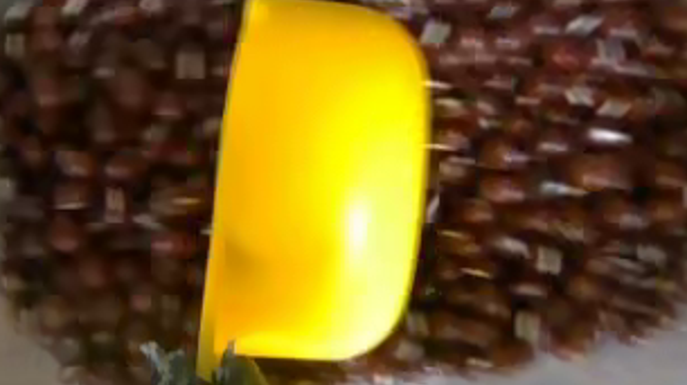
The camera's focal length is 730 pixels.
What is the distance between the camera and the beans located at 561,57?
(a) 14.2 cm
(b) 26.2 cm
a
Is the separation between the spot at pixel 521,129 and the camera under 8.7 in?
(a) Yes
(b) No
a
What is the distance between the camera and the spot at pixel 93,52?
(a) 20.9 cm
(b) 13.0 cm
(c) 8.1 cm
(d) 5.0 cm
b
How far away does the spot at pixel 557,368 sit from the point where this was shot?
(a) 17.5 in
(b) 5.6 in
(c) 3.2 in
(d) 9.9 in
b
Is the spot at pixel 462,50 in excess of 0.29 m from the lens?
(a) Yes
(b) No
b
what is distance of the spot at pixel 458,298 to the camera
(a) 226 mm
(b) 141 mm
b
